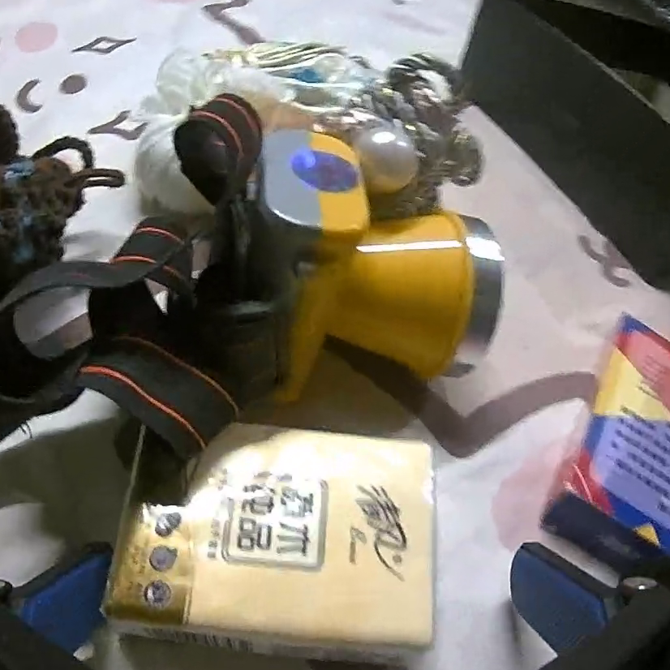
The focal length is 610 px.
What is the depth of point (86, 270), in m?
0.122
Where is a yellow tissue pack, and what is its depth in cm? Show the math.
Position in the image: (298, 543)
Edge pixels: (122, 524), (433, 557)
Size in pixels = sqrt((433 - 122)^2 + (557 - 524)^2) = 313 px
Real size ≈ 7.2 cm
Depth = focal length * real size / size in pixels = 610 * 7.2 / 313 = 14.0 cm
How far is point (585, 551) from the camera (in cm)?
16.7
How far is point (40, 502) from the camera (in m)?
0.156
